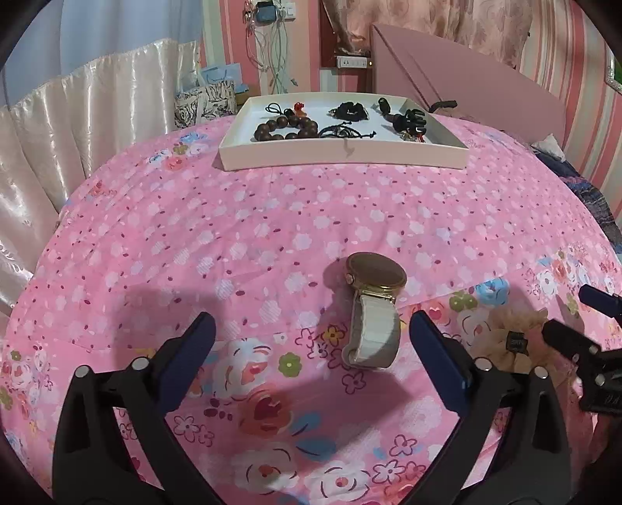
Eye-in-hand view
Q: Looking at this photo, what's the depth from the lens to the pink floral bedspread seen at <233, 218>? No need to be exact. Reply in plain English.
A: I'd estimate 216 mm.
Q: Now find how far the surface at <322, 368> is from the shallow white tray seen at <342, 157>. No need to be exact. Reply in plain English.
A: About 230 mm, straight-line.
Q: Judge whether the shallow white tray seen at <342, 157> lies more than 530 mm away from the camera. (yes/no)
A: no
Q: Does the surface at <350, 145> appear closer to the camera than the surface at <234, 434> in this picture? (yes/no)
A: no
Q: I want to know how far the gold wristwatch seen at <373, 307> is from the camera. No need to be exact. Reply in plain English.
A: Close to 121 mm.
